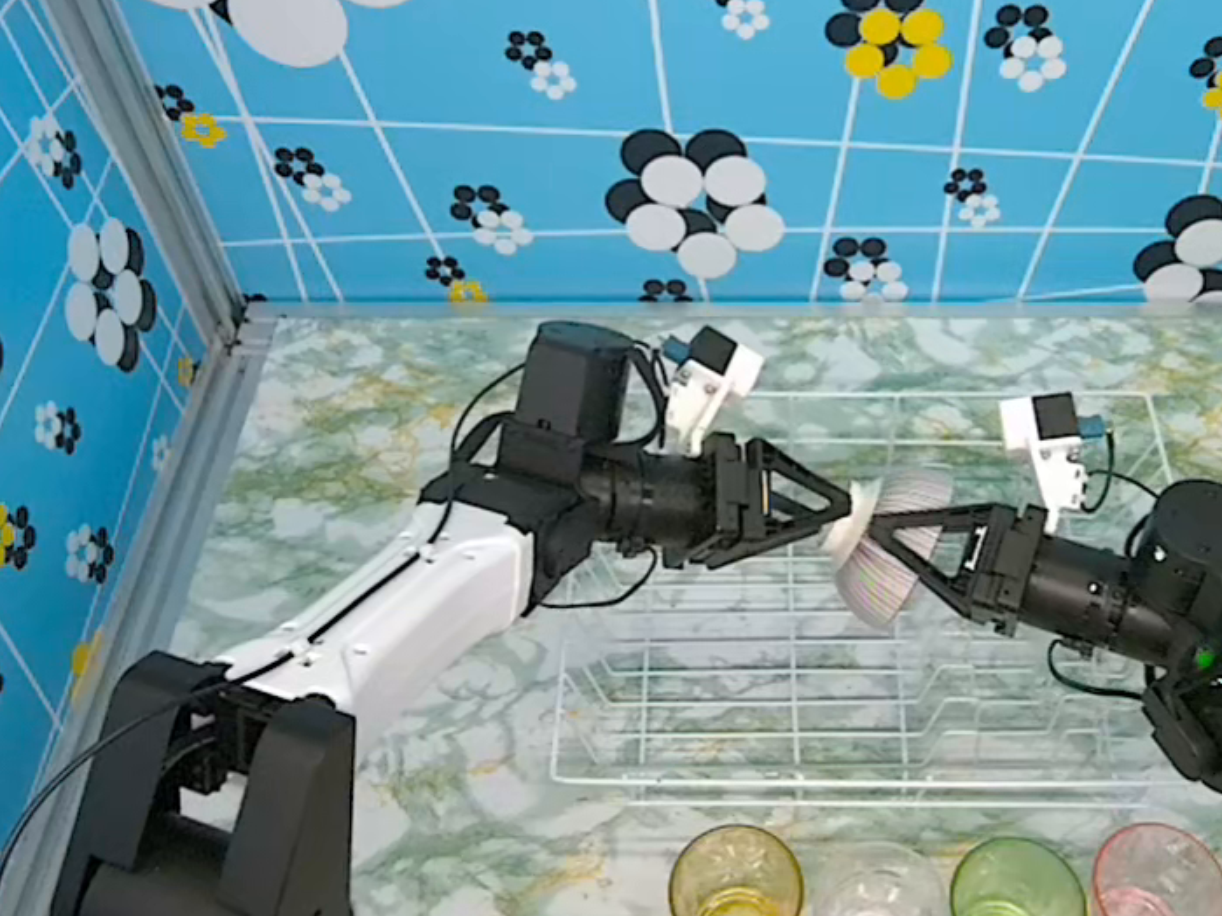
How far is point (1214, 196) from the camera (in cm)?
117.0
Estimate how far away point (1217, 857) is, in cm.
88.7
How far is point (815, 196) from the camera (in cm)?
117.3
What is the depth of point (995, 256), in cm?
121.9
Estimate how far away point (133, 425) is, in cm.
112.9
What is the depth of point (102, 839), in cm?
48.0
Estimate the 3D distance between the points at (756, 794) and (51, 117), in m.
0.744
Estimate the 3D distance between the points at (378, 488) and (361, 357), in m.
0.157
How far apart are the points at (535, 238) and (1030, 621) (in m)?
0.659
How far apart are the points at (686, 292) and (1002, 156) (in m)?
0.328
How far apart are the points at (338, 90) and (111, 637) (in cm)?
49.1
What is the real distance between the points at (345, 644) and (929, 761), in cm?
49.7
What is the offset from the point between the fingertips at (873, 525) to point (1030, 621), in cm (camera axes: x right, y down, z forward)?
8.9, 5.4, -4.1
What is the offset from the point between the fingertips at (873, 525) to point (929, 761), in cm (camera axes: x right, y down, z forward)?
4.9, 17.5, 10.7
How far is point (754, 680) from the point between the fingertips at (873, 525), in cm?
23.7
